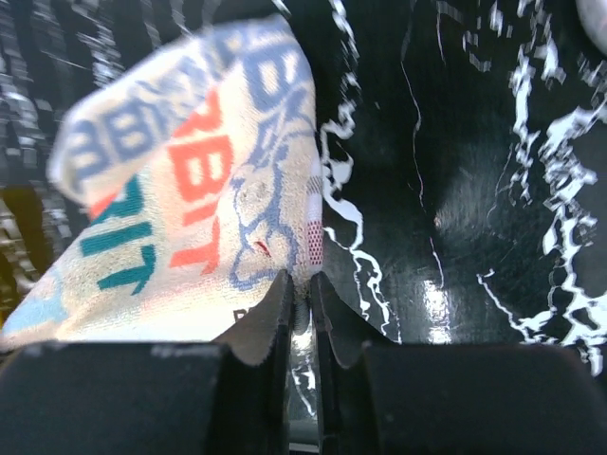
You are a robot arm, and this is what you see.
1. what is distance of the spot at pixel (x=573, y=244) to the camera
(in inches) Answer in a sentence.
Looking through the camera, the spot at pixel (x=573, y=244) is about 8.9 in away.
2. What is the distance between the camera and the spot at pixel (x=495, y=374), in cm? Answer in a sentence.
The depth of the spot at pixel (x=495, y=374) is 3.2 cm.
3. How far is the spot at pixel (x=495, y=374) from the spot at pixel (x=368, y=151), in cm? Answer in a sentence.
As the crow flies, the spot at pixel (x=495, y=374) to the spot at pixel (x=368, y=151) is 22.7 cm.
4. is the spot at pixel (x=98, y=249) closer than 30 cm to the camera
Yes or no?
Yes
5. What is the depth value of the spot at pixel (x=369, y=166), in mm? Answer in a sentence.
In camera coordinates, the spot at pixel (x=369, y=166) has a depth of 250 mm.
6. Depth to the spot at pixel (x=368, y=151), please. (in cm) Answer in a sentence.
The spot at pixel (x=368, y=151) is at a depth of 24.8 cm.
